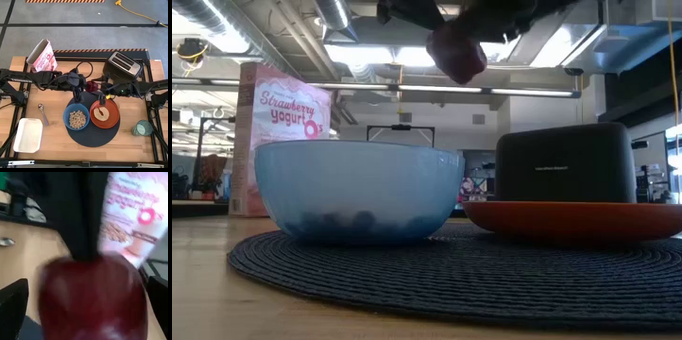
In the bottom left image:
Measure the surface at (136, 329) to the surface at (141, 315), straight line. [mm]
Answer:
8 mm
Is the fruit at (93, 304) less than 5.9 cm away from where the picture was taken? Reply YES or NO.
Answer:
NO
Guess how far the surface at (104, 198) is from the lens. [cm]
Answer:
10.7 cm
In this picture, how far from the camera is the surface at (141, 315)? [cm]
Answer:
9.9 cm
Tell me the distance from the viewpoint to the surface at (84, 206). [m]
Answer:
0.103 m
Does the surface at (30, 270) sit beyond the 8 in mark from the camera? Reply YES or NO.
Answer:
YES
